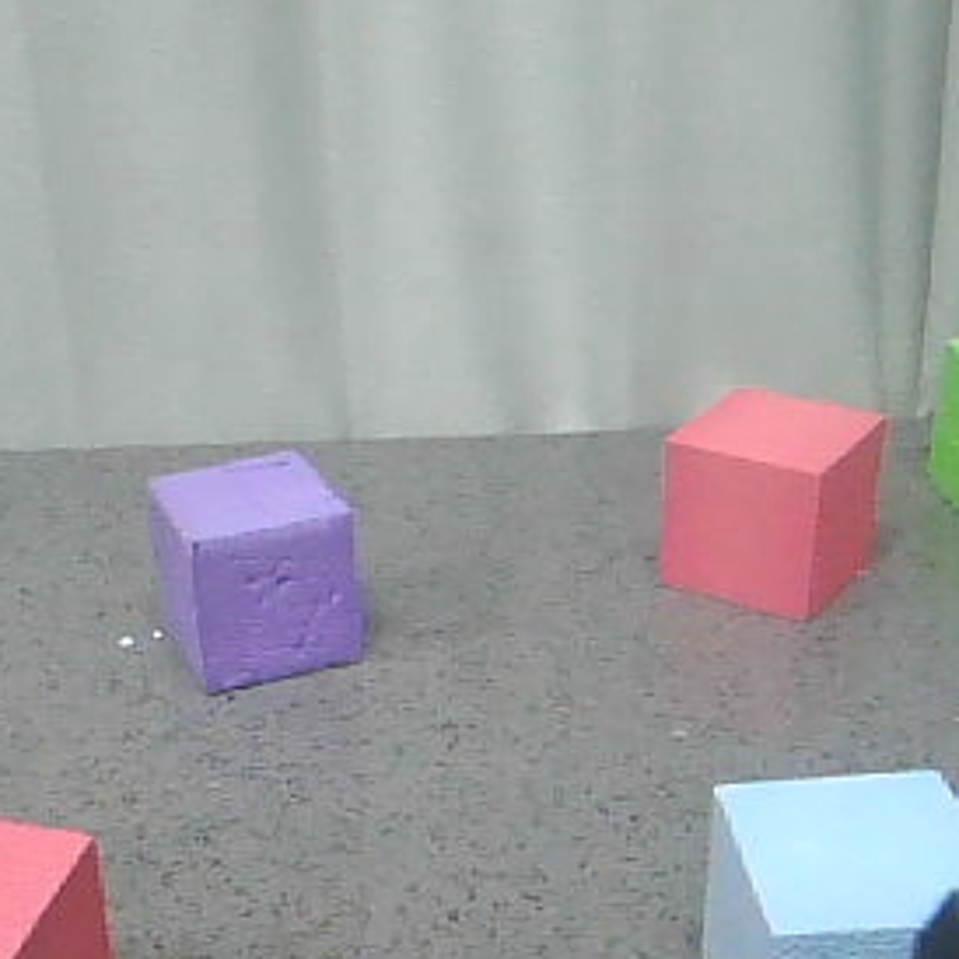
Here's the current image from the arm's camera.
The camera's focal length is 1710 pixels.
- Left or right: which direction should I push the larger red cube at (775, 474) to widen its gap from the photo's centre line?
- right
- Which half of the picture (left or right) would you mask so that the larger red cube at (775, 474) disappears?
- right
